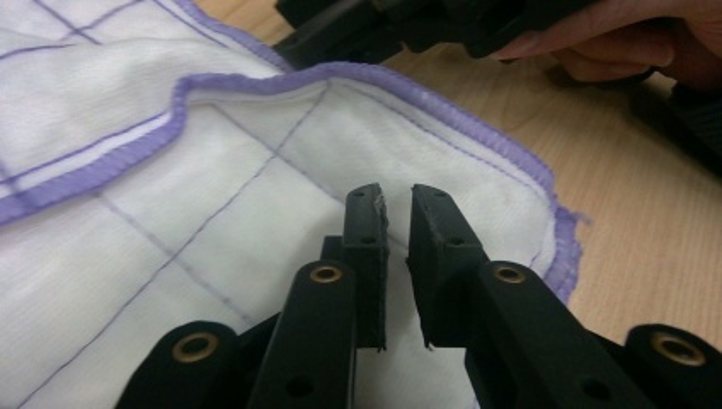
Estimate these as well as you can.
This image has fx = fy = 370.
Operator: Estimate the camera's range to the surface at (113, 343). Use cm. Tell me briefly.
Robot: In this image, the depth of the surface at (113, 343) is roughly 9.4 centimeters.
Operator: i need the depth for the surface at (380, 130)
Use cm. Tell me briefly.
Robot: In camera coordinates, the surface at (380, 130) has a depth of 10.5 centimeters.
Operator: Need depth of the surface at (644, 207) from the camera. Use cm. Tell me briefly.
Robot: Looking through the camera, the surface at (644, 207) is about 14.3 centimeters away.
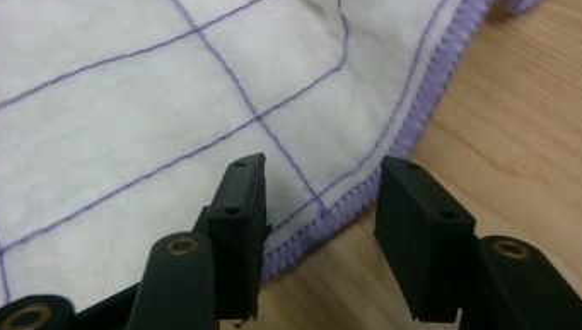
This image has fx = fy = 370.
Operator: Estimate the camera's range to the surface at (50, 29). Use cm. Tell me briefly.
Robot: In this image, the depth of the surface at (50, 29) is roughly 14.1 centimeters.
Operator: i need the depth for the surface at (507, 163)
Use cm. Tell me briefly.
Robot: In camera coordinates, the surface at (507, 163) has a depth of 12.2 centimeters.
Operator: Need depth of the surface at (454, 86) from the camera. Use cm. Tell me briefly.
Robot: Looking through the camera, the surface at (454, 86) is about 13.5 centimeters away.
